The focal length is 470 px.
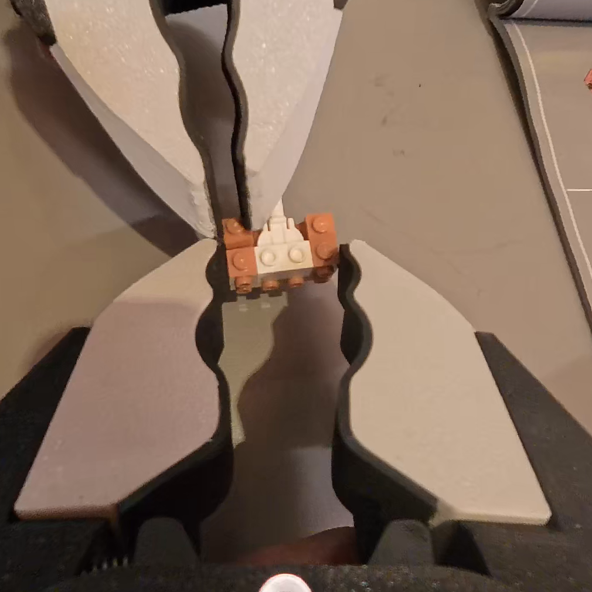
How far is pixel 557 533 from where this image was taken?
0.206ft

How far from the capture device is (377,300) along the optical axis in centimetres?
10.3

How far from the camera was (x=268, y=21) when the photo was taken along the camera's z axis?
0.101m

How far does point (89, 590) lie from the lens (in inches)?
2.01

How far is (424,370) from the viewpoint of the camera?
0.283ft

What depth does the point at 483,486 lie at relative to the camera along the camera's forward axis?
68 mm

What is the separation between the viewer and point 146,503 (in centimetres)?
6.5

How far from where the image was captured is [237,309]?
0.529 feet

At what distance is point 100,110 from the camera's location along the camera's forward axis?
4.13 inches

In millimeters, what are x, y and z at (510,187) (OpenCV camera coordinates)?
(89, -46, 198)

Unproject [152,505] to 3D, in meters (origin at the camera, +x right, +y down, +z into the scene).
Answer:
(-0.020, 0.029, 0.066)

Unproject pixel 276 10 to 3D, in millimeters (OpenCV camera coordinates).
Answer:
(-4, -62, 100)
